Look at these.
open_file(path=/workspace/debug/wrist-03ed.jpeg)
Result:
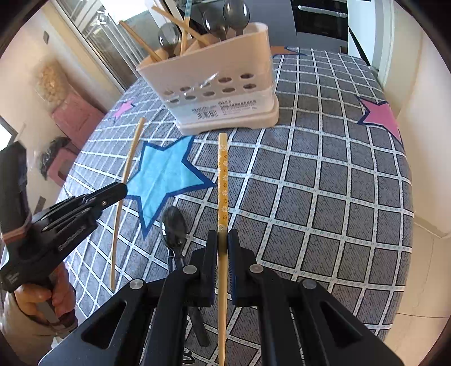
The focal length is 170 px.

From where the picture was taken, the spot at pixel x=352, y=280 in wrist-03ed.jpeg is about 0.115 m away.
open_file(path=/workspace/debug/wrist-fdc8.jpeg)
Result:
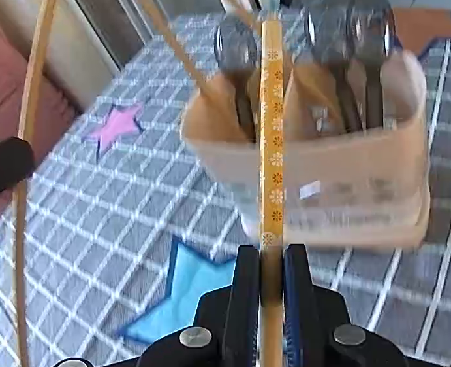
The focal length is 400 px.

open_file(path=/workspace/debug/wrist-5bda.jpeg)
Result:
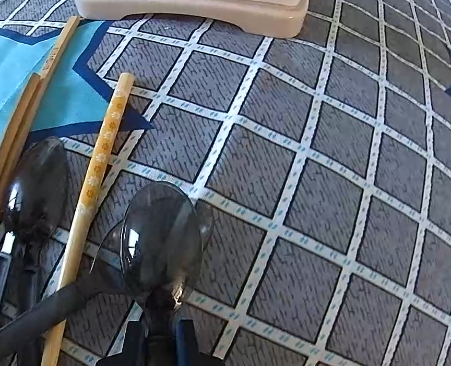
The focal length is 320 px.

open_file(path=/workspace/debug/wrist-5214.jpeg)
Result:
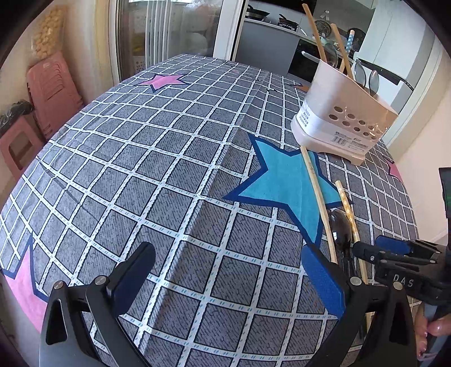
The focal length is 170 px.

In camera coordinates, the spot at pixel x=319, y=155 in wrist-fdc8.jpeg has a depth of 0.222 m.
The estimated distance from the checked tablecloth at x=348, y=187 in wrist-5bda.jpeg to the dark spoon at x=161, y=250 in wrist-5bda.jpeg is 0.097 m.
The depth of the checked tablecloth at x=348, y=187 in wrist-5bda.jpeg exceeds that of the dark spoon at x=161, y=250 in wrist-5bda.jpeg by 0.036 m.
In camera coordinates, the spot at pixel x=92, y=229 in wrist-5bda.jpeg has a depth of 0.131 m.
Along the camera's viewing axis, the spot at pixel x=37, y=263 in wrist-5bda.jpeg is 0.121 m out.
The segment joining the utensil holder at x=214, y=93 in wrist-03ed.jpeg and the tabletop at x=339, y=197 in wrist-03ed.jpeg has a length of 0.181 m.
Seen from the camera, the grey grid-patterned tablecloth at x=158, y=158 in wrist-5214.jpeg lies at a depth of 0.186 m.
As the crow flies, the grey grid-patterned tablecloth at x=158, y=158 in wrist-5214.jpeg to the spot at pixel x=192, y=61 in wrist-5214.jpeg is 0.430 m.
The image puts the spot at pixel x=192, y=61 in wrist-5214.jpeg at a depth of 0.415 m.
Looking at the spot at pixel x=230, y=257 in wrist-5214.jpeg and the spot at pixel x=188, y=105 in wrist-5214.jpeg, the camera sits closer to the spot at pixel x=230, y=257 in wrist-5214.jpeg.
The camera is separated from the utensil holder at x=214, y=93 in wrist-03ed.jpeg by 0.179 m.
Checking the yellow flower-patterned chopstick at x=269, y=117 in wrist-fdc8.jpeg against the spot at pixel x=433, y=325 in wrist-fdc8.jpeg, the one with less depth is the yellow flower-patterned chopstick at x=269, y=117 in wrist-fdc8.jpeg.
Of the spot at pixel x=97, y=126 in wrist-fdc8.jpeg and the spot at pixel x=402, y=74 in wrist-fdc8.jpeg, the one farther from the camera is the spot at pixel x=97, y=126 in wrist-fdc8.jpeg.
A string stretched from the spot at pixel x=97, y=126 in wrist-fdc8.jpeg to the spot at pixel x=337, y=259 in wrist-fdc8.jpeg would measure 0.437 m.
